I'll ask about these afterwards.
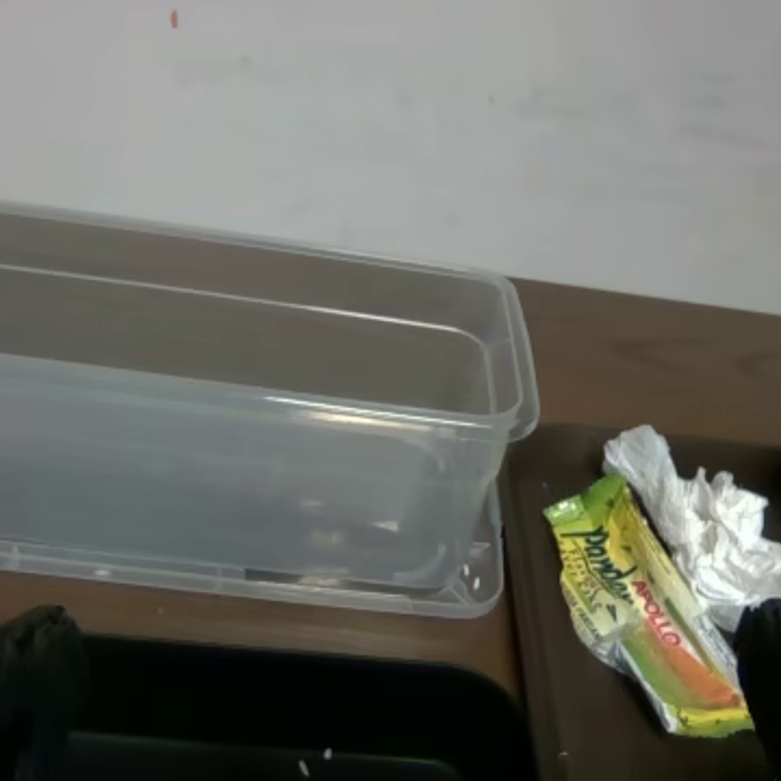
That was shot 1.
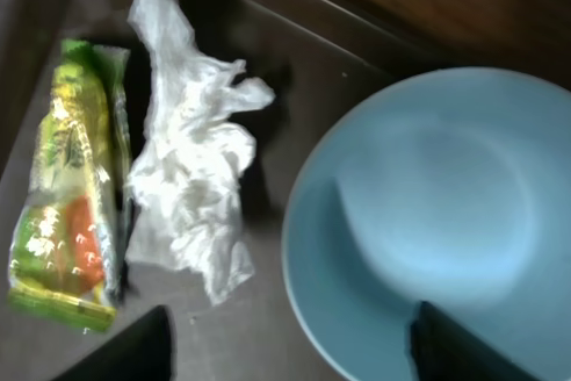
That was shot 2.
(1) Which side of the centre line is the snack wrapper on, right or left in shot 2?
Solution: Left
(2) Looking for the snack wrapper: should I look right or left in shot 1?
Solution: Right
